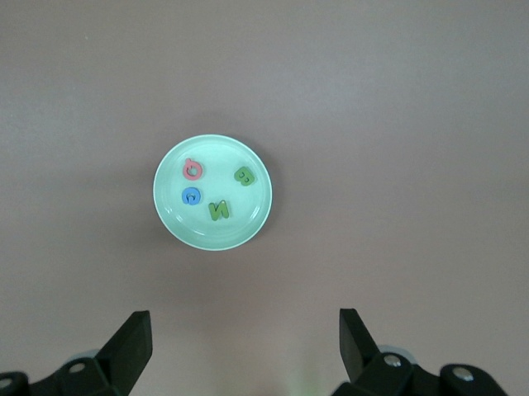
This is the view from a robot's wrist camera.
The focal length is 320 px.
For a straight-on approach to the green plate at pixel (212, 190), shift the end effector 0.08 m to the left and 0.03 m up.
Moving straight along its axis, the tool tip reaches the level of the green plate after 0.40 m.
